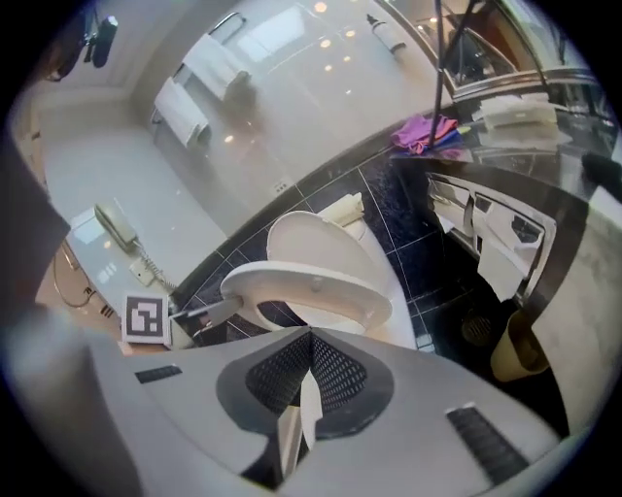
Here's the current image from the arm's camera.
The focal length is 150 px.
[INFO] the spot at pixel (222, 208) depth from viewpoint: 61.6 centimetres
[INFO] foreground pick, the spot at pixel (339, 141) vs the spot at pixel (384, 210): the spot at pixel (339, 141)
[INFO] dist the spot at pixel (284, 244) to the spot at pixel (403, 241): 51.7 centimetres
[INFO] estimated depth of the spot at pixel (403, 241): 59.4 centimetres
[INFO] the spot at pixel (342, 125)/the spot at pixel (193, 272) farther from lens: the spot at pixel (193, 272)
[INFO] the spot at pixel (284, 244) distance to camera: 45.7 centimetres
